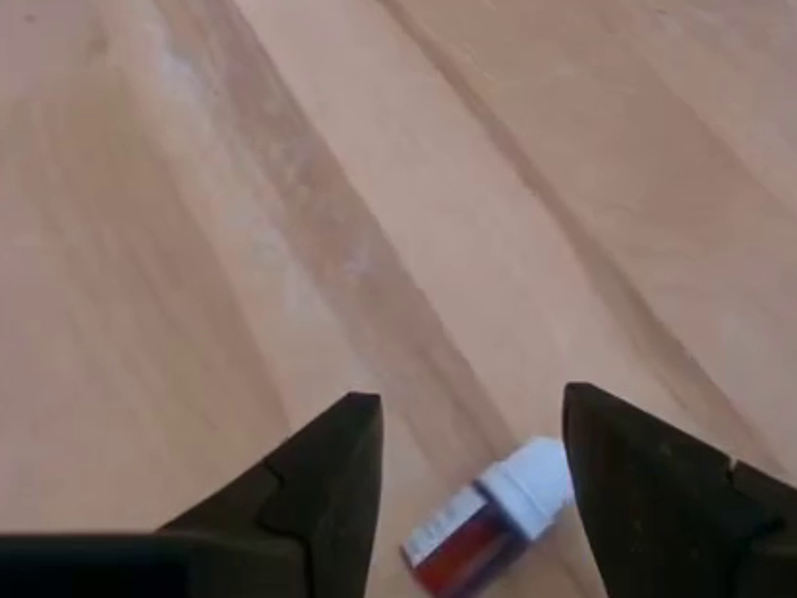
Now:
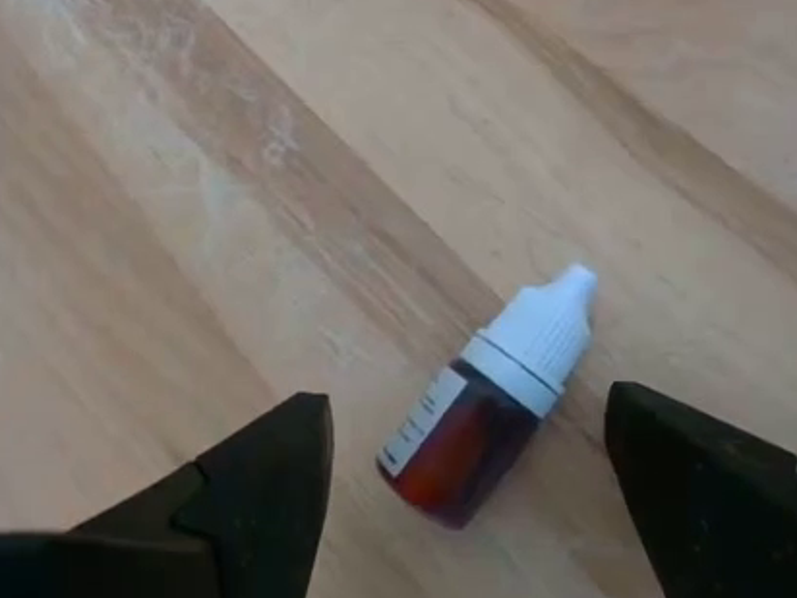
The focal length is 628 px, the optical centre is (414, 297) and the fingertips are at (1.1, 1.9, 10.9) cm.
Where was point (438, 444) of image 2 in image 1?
[452, 546]
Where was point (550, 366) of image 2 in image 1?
[546, 501]
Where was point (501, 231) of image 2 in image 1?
[526, 383]
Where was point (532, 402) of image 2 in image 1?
[528, 527]
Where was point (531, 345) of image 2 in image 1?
[535, 481]
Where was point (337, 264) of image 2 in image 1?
[388, 375]
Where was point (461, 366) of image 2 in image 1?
[479, 487]
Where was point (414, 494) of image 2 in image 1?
[427, 581]
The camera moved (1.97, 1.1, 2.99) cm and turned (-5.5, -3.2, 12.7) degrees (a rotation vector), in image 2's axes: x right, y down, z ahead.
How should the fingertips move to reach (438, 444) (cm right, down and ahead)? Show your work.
Match in image 1: (452, 546)
Lens distortion: small
Without the rotation = (452, 546) rotated by (5.5, 3.2, -12.7) degrees = (531, 463)
Shift in x = 531 - 438 = 93 px
Pixels from centre = 531 - 414 = 117 px
Depth = (focal length * move right - pixels from centre * move ahead) / shift = (628 * 1.97 - 117 * 2.99) / 93 = (1237.16 - 349.83) / 93 = 887.33 / 93 = 9.5 cm
Right of the camera = (x - centre x) * depth / focal length = (438 - 414) * 9.5 / 628 = 0.4 cm
Down from the camera = (y - centre y) * depth / focal length = (444 - 297) * 9.5 / 628 = 2.2 cm
Offset = (right, down, depth) - fingertips = (0.4, 2.2, 9.5) - (1.1, 1.9, 10.9) = (-0.7, 0.3, -1.4) cm
If I closed now, would that point be between the fingertips? yes
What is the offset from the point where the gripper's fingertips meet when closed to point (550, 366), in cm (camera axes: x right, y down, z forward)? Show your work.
Match in image 1: (546, 501)
Lens distortion: small
Without the rotation = (546, 501) rotated by (5.5, 3.2, -12.7) degrees = (614, 402)
Shift in x = 614 - 550 = 64 px
Pixels from centre = 614 - 414 = 200 px
Depth = (focal length * move right - pixels from centre * move ahead) / shift = (628 * 1.97 - 200 * 2.99) / 64 = (1237.16 - 598) / 64 = 639.16 / 64 = 10.0 cm
Right of the camera = (x - centre x) * depth / focal length = (550 - 414) * 10.0 / 628 = 2.2 cm
Down from the camera = (y - centre y) * depth / focal length = (366 - 297) * 10.0 / 628 = 1.1 cm
Offset = (right, down, depth) - fingertips = (2.2, 1.1, 10.0) - (1.1, 1.9, 10.9) = (1.1, -0.8, -0.9) cm
If I closed now, would that point be between the fingertips? maybe
